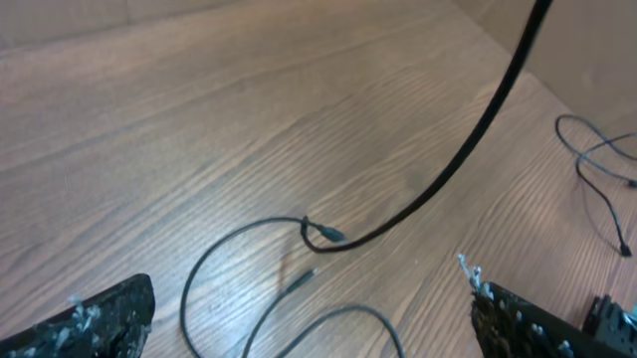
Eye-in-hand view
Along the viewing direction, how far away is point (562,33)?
~69.6 centimeters
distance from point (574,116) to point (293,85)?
~66.8 centimeters
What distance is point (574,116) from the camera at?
~73.6 centimeters
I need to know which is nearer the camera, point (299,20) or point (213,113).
point (213,113)
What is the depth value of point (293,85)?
~51.2 centimeters
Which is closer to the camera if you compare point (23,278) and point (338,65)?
point (23,278)
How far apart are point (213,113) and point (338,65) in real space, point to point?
~24.7 centimeters
